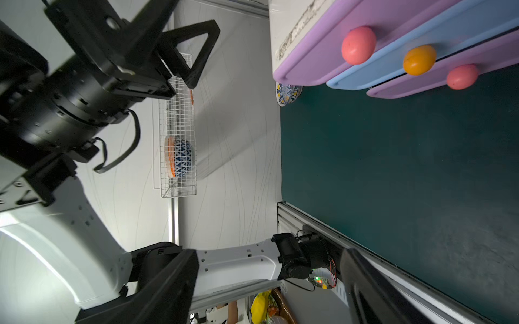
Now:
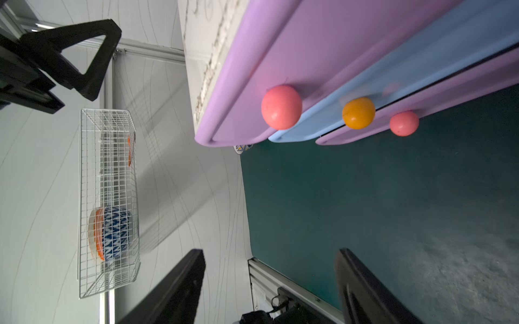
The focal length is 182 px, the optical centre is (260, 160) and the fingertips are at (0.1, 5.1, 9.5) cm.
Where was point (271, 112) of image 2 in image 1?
[351, 48]
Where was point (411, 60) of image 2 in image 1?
[477, 10]
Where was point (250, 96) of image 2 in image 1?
[333, 37]
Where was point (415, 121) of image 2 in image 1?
[474, 75]
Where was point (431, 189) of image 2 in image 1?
[471, 145]
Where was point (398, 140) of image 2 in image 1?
[451, 96]
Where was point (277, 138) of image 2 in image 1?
[334, 83]
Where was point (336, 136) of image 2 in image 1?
[389, 87]
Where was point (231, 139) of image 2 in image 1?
[299, 78]
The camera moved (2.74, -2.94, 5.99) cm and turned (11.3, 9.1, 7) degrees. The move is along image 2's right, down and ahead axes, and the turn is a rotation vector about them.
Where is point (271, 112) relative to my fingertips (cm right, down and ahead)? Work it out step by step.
Same point in image 1: (351, 48)
Lens distortion: small
Corrected for the turn = (351, 48) rotated by (-11.3, -9.1, -7) degrees = (301, 90)
Disparity in x = 301 - 271 = 30 px
Pixels from centre = 301 - 260 = 41 px
Depth = (focal length * move right - pixels from centre * move ahead) / disparity = (182 * 2.74 - 41 * 5.99) / 30 = (498.68 - 245.59) / 30 = 253.09 / 30 = 8.4 cm
Right of the camera = (x - centre x) * depth / focal length = (271 - 260) * 8.4 / 182 = 0.5 cm
Down from the camera = (y - centre y) * depth / focal length = (112 - 160) * 8.4 / 182 = -2.2 cm
Offset = (right, down, depth) - fingertips = (0.5, -2.2, 8.4) - (0.1, 5.1, 9.5) = (0.4, -7.3, -1.1) cm
If I closed now, would that point be between the fingertips? no
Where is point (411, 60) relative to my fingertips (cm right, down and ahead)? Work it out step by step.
Same point in image 1: (477, 10)
Lens distortion: small, but non-square pixels can throw off triangulation
Depth by eye ≈ 9.9 cm
Right of the camera ≈ 8.2 cm
Down from the camera ≈ -5.1 cm
Offset = (right, down, depth) - fingertips = (8.2, -5.1, 9.9) - (0.1, 5.1, 9.5) = (8.1, -10.2, 0.4) cm
If I closed now, would that point be between the fingertips? no
